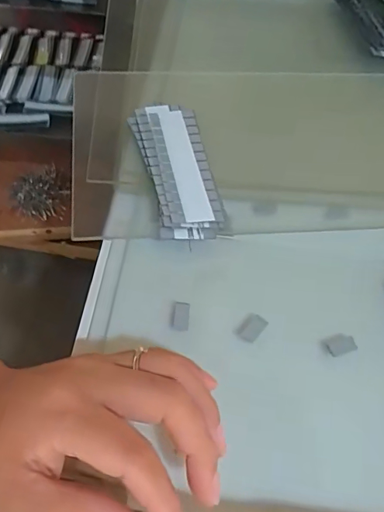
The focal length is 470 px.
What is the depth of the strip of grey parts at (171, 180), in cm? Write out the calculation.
Opposite edges: (156, 105), (199, 239)
True size: about 11.2 cm
Apparent size = sqrt((199 - 156)^2 + (239 - 105)^2) = 141 px
Distance = focal length * true size / apparent size = 470 * 11.2 / 141 = 37.3 cm
